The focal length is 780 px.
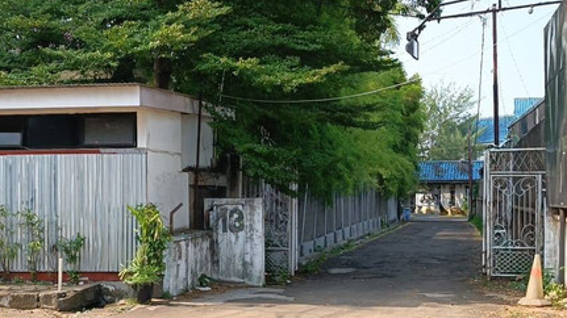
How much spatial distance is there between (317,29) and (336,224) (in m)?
14.4

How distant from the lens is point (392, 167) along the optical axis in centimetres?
3632

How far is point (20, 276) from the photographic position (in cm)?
1409

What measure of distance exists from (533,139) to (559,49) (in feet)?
18.0

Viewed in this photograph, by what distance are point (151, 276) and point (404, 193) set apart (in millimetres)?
43105

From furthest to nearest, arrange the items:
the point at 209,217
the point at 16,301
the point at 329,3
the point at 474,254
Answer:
the point at 474,254, the point at 329,3, the point at 209,217, the point at 16,301

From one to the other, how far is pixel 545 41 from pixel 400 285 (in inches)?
242

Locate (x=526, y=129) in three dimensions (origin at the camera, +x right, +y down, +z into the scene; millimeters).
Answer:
(7821, -946, 25173)

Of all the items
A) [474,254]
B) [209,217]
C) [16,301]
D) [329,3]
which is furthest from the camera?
[474,254]

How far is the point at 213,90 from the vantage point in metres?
17.6

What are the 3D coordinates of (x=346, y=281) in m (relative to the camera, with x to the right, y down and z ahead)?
(1.50, 2.93, 18.43)

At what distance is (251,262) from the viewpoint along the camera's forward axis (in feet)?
55.5

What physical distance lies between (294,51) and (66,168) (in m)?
6.12

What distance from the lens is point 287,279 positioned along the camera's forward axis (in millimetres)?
18385

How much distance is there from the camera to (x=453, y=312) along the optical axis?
13.4 meters

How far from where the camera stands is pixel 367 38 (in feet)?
83.2

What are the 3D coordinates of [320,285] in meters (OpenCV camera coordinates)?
(0.83, 2.87, 17.49)

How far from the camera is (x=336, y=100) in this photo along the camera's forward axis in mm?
18564

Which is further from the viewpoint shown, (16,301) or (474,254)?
(474,254)

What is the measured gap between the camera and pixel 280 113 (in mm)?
17927

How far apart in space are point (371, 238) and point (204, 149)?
20.8m

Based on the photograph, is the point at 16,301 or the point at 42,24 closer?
the point at 16,301
